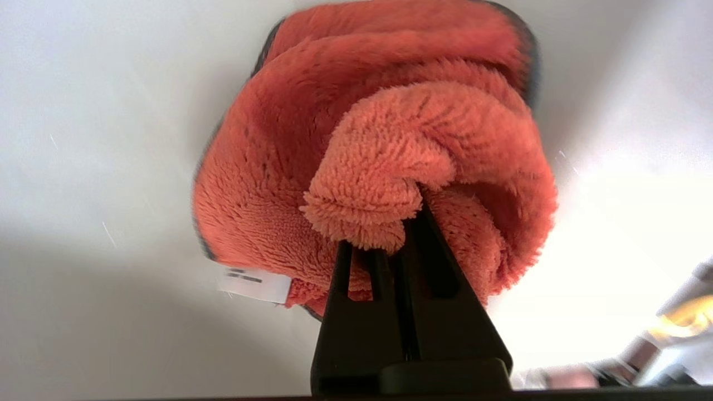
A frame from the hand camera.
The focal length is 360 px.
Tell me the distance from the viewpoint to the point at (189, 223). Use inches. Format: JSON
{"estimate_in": 7.1}
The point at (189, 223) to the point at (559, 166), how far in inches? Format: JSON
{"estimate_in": 7.5}
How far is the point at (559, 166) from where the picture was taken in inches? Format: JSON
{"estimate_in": 7.2}
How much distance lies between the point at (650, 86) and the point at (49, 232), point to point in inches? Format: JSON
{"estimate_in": 11.4}
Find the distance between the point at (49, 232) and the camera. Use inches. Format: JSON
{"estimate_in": 6.5}
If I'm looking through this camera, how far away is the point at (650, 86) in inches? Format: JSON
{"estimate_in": 6.6}
